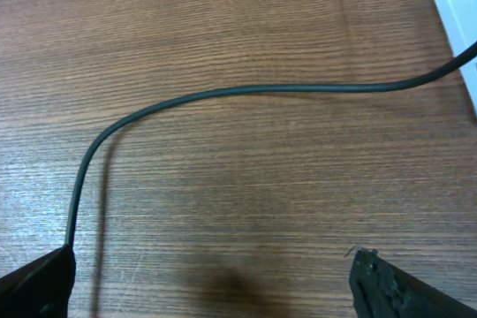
required lateral move for the power strip seen at 470,16	Right
jaw tips to the power strip seen at 470,16 forward along the gripper's axis	8 cm
Cam view up-or-down from the tool axis for the power strip seen at 470,16	Up
